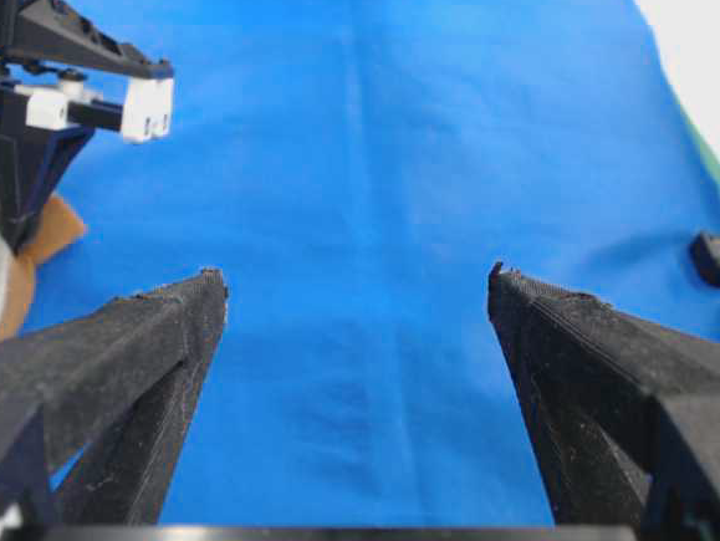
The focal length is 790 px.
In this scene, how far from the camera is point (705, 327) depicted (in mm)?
449

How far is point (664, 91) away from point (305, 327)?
33.6 cm

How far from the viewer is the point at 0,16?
28.7cm

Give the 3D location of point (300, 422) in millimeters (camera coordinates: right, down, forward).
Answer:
(-29, 74, 385)

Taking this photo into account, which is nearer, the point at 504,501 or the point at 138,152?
the point at 504,501

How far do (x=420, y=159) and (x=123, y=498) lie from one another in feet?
1.30

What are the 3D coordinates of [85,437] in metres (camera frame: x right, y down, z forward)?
(-0.035, 0.021, 0.101)

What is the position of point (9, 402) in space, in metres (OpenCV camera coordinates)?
(-0.041, 0.016, 0.093)

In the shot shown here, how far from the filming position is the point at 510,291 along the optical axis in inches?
5.89

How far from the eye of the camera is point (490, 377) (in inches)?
16.17

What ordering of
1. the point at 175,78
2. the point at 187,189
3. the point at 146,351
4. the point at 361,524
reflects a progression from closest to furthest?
the point at 146,351 < the point at 361,524 < the point at 187,189 < the point at 175,78

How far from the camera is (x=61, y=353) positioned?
0.11 metres

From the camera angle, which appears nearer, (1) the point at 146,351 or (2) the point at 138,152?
(1) the point at 146,351

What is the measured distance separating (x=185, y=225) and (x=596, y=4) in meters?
0.39

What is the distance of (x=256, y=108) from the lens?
50.8 cm

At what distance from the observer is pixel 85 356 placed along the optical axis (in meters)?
0.11

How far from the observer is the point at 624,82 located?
1.880 ft

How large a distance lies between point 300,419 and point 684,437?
30.9 cm

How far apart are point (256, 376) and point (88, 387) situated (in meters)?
0.30

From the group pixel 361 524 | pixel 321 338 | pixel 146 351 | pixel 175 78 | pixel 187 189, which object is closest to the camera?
pixel 146 351

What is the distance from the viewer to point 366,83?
1.756 ft

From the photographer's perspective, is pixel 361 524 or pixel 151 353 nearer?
pixel 151 353

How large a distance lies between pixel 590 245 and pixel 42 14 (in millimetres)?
324
